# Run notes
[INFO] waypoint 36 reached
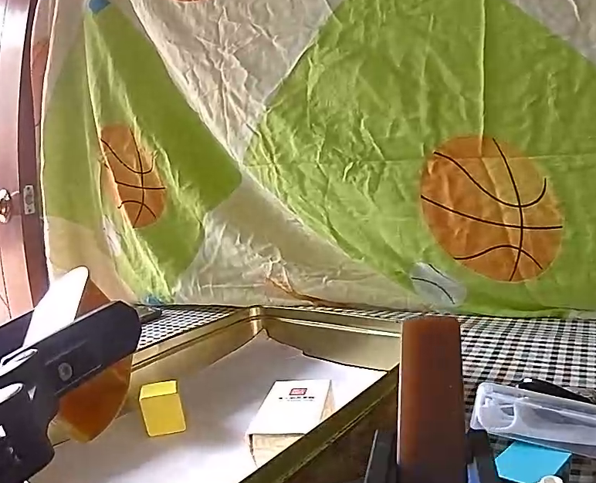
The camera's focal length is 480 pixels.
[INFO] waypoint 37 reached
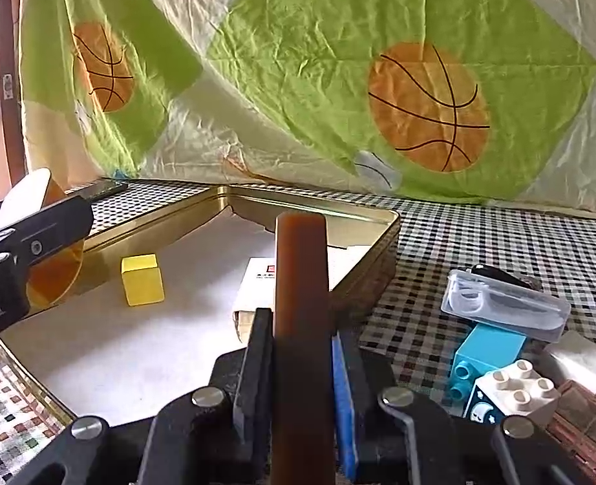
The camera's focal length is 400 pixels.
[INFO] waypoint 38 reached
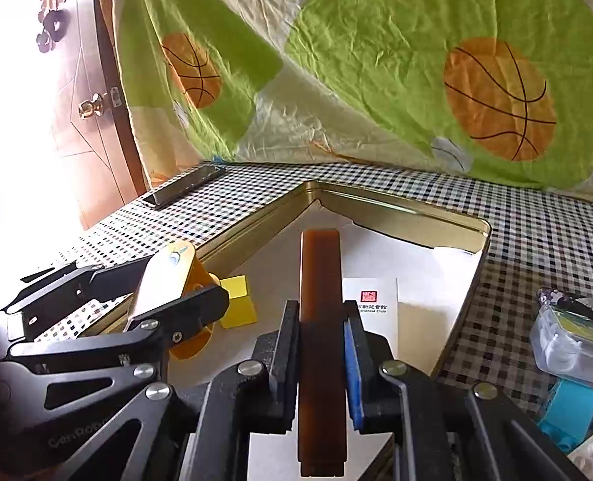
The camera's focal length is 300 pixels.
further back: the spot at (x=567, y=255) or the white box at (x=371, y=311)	The spot at (x=567, y=255)
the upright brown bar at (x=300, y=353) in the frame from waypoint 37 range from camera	10.4 centimeters
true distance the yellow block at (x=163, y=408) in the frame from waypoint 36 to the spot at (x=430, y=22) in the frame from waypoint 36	45.6 centimeters
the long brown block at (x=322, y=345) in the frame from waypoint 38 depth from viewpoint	10.0 centimeters
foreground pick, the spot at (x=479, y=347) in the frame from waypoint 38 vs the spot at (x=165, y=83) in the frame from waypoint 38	The spot at (x=479, y=347) in the frame from waypoint 38
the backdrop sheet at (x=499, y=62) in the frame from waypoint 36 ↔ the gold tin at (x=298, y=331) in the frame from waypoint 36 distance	34.3 centimeters
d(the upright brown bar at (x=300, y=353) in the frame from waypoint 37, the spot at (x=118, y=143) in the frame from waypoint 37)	60.1 centimeters
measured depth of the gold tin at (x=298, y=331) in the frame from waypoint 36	42.9 centimeters
